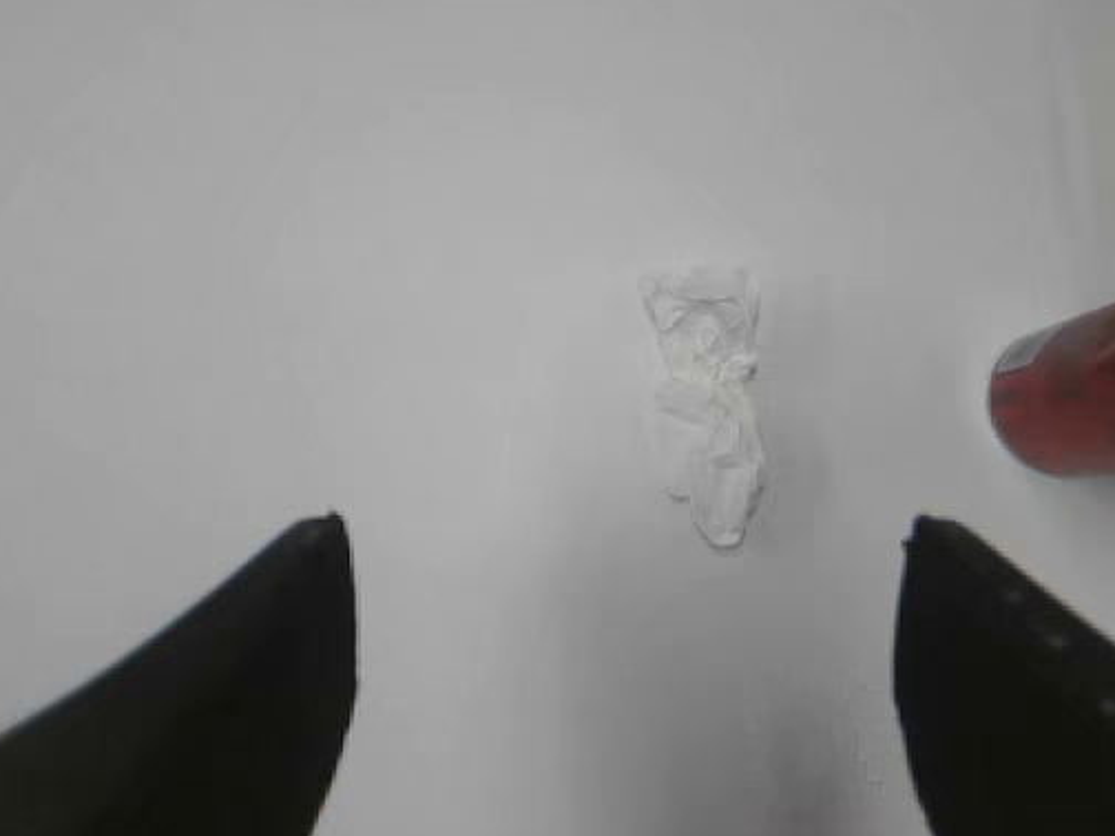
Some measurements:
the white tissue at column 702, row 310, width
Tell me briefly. Close to 34 mm.
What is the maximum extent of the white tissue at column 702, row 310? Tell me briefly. around 101 mm
